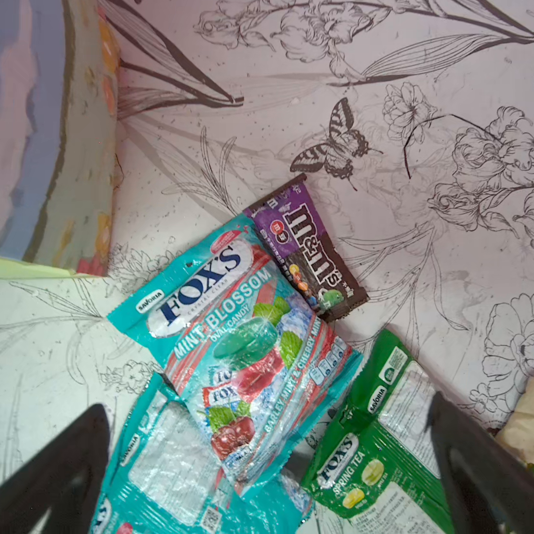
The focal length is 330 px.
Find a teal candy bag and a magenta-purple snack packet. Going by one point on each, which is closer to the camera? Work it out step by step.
Teal candy bag: at (259, 367), depth ≈ 25.8 cm
Magenta-purple snack packet: at (284, 215), depth ≈ 28.4 cm
Depths: 25.8 < 28.4
Closer: teal candy bag
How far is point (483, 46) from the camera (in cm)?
35.0
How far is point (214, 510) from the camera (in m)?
0.237
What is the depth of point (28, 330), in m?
0.277
